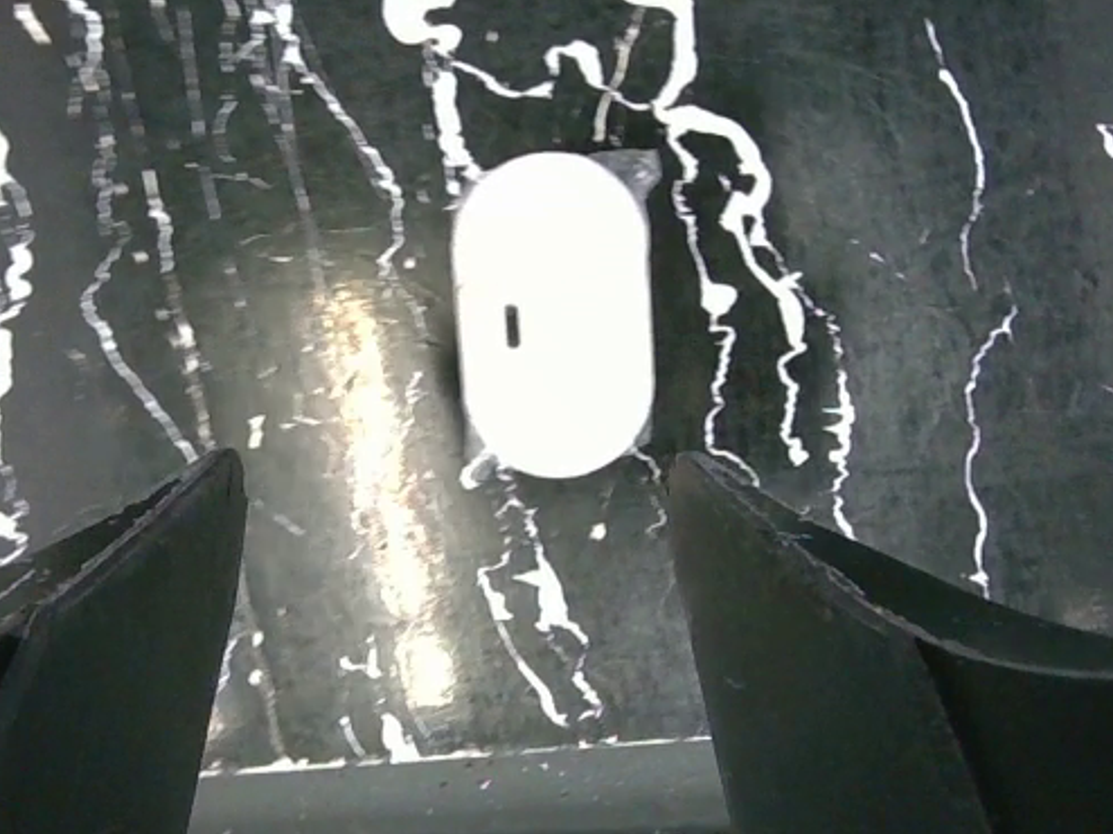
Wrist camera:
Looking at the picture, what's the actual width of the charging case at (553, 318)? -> I'd estimate 0.041 meters.
